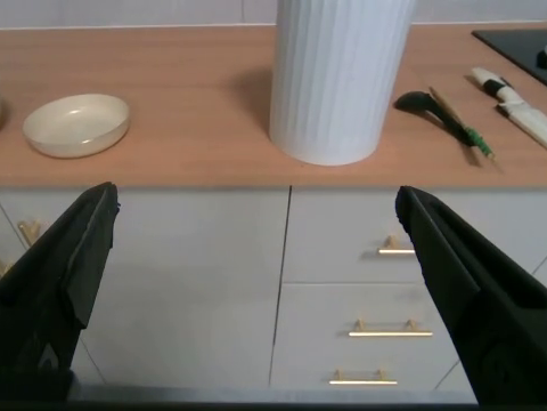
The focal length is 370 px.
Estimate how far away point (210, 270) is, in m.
0.579
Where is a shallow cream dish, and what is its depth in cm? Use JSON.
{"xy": [76, 123], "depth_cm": 51.4}
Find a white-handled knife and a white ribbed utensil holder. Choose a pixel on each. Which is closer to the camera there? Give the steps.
White-handled knife: pixel (532, 117), depth ≈ 50.0 cm
White ribbed utensil holder: pixel (340, 74), depth ≈ 37.2 cm
Depths: 37.2 < 50.0
Closer to the camera: white ribbed utensil holder
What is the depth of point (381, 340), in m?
0.728
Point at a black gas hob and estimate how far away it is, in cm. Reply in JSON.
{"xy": [528, 47], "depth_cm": 71.4}
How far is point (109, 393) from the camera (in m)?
0.977
